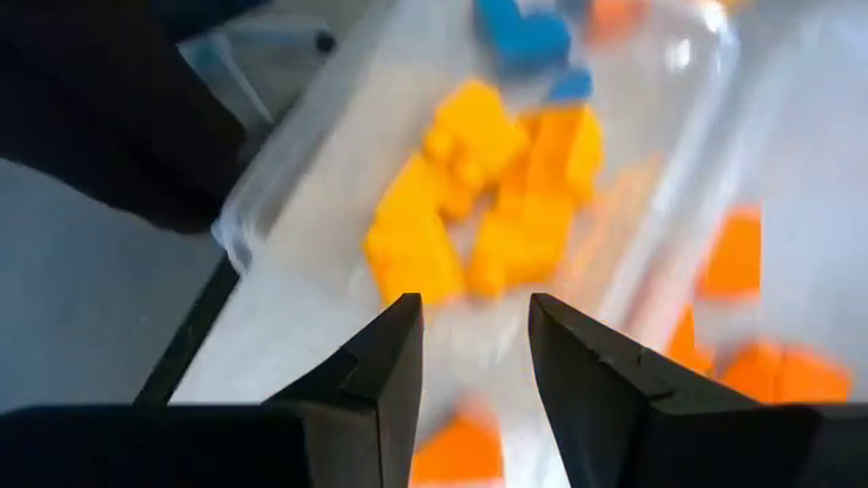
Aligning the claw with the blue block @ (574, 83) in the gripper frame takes 11.1 cm to the right and 5.1 cm up.
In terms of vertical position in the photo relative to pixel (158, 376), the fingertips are further up.
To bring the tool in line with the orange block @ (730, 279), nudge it right.
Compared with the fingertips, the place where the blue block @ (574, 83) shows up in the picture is higher.
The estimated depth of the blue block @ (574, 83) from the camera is 37.7 cm.
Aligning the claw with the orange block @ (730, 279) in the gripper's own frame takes 20.2 cm to the right and 7.9 cm down.
